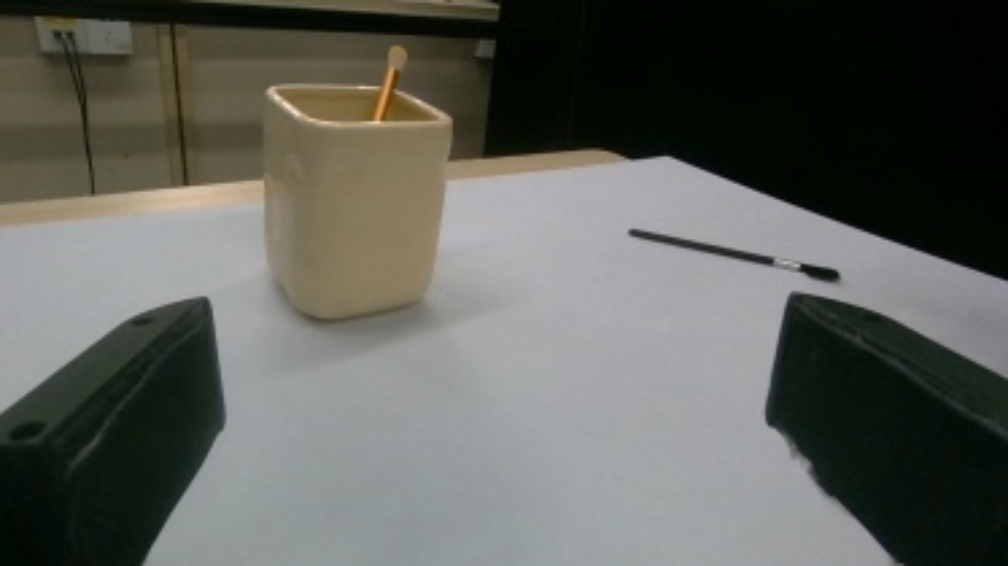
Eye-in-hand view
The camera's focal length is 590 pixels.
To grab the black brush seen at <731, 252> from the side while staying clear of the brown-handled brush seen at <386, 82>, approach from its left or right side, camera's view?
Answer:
right
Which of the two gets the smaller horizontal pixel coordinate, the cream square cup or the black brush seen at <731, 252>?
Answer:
the cream square cup
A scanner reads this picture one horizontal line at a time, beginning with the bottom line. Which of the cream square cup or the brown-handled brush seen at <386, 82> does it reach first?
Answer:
the cream square cup
